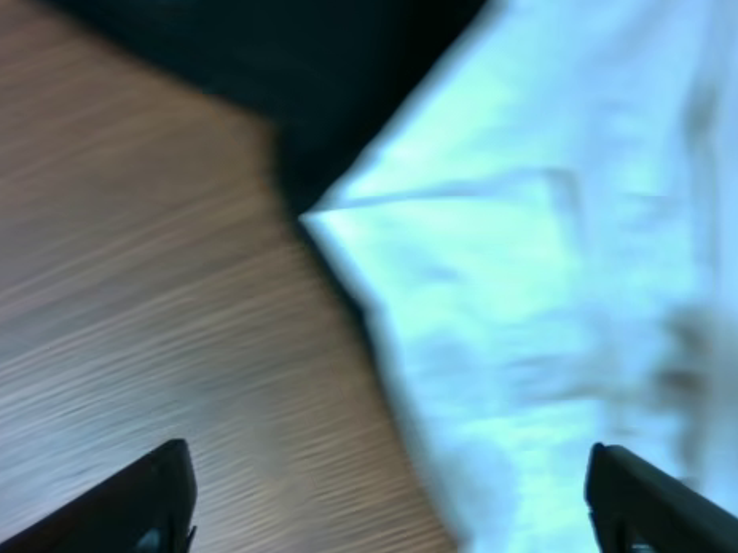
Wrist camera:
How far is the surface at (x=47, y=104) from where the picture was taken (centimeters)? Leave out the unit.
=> 21.1
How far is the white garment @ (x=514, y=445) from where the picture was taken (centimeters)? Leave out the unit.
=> 15.9
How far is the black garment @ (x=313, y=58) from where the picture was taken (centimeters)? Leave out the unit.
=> 18.1
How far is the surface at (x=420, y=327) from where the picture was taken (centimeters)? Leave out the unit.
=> 16.9
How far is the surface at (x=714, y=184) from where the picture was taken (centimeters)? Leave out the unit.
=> 15.9
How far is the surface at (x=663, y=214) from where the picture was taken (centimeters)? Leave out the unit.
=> 16.1
